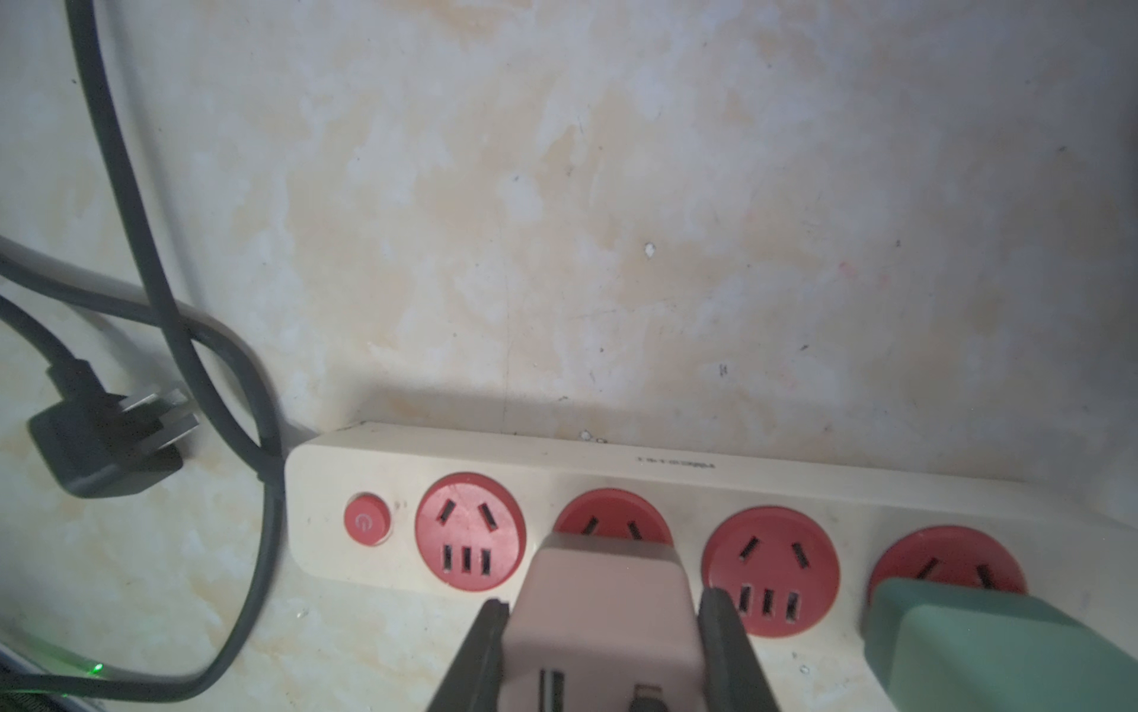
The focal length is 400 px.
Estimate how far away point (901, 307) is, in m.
0.112
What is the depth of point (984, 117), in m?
0.102
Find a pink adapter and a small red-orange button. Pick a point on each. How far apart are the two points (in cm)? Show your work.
Pink adapter: at (607, 580), depth ≈ 8.6 cm
Small red-orange button: at (368, 521), depth ≈ 11.5 cm
Difference across the image ≈ 6.6 cm
Depth difference = 11.5 − 8.6 = 2.9 cm
Distance = √(difference across the image² + depth difference²) = √(6.6² + 2.9²) = 7.2 cm
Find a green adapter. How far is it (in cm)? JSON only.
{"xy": [985, 641], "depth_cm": 7.8}
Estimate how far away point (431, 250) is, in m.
0.128
